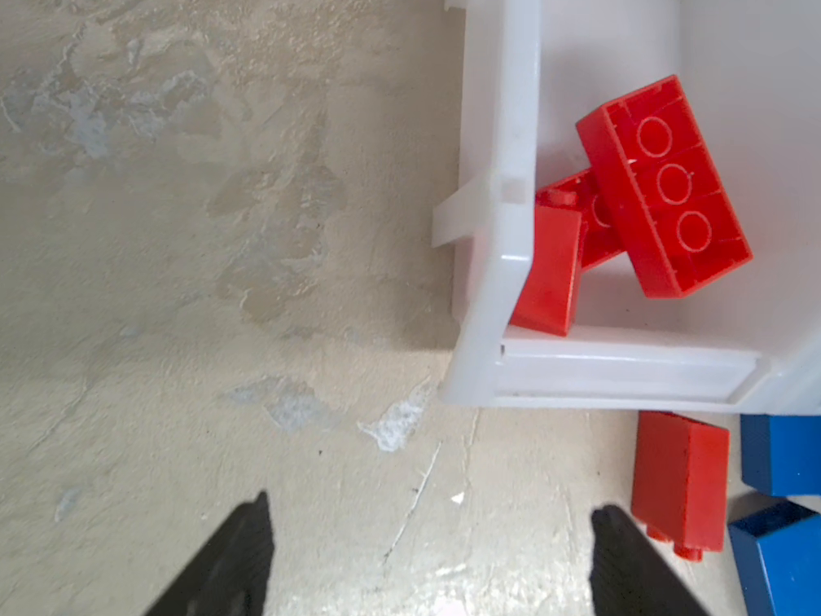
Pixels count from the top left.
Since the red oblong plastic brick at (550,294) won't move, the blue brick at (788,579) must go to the left in the image to meet it.
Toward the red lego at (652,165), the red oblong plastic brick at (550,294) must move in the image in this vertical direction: up.
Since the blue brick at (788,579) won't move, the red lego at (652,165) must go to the right in the image to meet it.
